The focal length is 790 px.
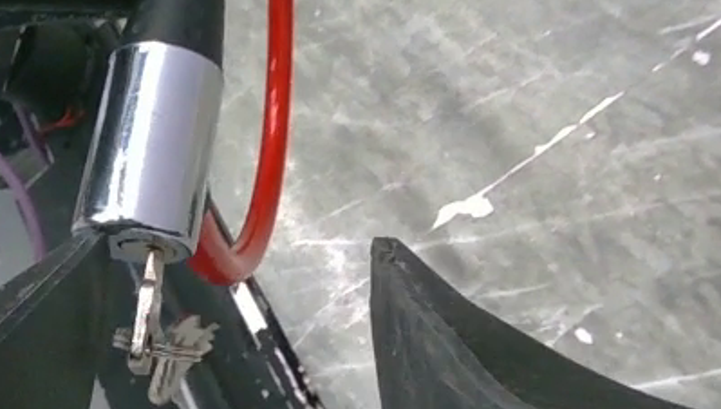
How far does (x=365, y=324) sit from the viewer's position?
42.9cm

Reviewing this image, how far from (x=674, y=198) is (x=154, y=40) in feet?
0.97

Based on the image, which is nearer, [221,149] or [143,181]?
[143,181]

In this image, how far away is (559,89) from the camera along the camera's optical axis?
41.1 cm

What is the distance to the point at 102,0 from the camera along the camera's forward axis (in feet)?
0.55

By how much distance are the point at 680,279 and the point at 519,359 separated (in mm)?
314

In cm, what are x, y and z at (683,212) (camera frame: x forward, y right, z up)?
(38.2, 14.7, -0.3)

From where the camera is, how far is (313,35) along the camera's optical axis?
46.9 cm

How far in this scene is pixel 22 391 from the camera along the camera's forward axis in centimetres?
9.5

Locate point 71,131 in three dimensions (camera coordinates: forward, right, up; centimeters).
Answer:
(51.9, -19.9, 5.0)

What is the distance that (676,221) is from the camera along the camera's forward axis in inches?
15.03

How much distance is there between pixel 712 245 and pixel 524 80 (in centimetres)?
11.8

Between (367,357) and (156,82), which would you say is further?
(367,357)

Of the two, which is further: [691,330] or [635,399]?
[691,330]

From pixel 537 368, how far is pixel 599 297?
31.5 cm

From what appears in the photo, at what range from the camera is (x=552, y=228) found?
401 millimetres

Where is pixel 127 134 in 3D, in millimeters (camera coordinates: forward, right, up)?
(148, -45, 14)

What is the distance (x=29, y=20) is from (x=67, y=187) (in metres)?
0.37

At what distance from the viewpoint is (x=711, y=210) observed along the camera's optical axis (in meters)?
0.38

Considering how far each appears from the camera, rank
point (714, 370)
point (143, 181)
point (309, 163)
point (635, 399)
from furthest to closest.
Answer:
1. point (309, 163)
2. point (714, 370)
3. point (143, 181)
4. point (635, 399)

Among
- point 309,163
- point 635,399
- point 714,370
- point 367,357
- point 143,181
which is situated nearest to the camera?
point 635,399

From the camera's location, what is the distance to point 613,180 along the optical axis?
39.5cm

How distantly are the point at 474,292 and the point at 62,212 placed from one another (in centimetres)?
28.1
